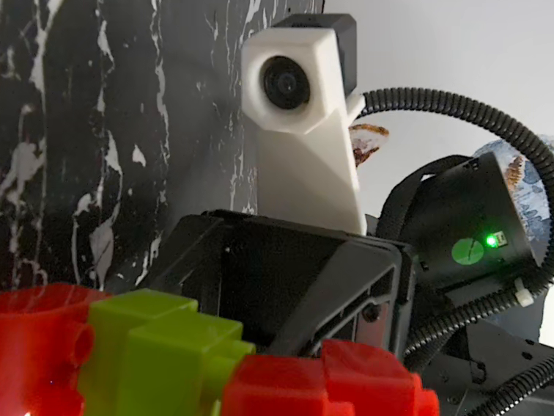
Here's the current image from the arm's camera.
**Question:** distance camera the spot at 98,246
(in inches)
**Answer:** 6.3 in

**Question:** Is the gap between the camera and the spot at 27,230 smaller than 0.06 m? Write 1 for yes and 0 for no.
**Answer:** 0

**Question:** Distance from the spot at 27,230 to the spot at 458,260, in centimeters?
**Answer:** 18.9 cm

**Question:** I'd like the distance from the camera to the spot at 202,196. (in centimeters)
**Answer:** 24.8 cm

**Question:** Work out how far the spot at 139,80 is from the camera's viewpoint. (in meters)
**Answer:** 0.170 m

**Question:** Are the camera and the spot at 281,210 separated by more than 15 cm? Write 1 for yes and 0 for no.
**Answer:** 1

